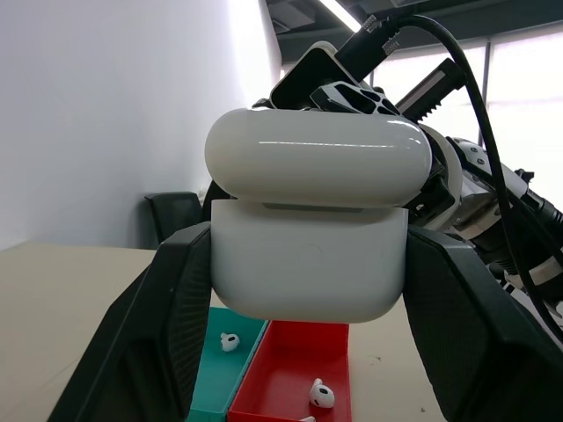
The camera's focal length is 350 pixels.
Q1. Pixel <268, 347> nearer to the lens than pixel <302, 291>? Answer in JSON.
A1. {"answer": false}

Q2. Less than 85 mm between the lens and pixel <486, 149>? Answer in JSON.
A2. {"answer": false}

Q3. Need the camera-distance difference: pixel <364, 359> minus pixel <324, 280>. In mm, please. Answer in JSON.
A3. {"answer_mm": 296}

